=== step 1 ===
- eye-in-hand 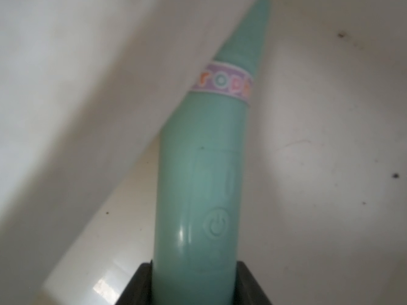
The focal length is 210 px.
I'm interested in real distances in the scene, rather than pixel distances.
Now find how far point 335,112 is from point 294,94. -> 0.9 in.
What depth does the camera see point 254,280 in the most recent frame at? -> 3.2 in.
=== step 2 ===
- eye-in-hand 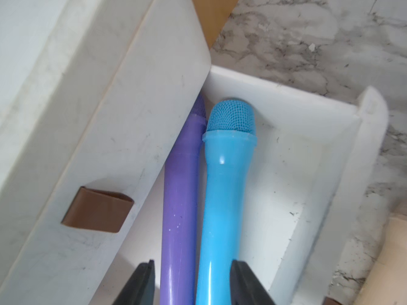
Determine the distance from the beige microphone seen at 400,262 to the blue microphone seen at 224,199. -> 6.9 in.
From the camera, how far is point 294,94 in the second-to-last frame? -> 4.5 in.
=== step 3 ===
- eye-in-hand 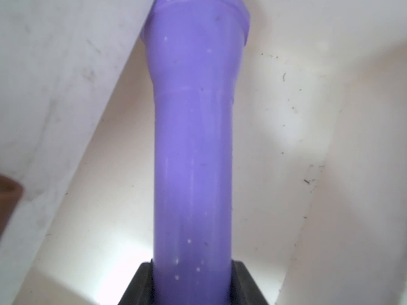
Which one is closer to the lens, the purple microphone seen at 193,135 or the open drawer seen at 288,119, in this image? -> The purple microphone.
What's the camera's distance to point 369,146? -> 4.2 in.
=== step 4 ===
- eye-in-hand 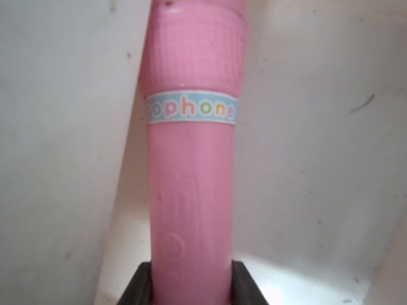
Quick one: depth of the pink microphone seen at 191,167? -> 2.8 in.
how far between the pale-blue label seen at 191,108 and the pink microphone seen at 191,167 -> 0.7 in.
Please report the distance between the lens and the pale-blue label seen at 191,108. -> 2.7 in.
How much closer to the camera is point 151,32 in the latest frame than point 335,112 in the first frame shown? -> 1.8 in.
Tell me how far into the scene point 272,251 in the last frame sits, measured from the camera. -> 5.0 in.
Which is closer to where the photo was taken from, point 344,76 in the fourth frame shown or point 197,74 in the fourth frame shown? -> Point 197,74 in the fourth frame shown.
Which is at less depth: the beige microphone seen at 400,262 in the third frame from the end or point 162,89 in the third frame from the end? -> Point 162,89 in the third frame from the end.
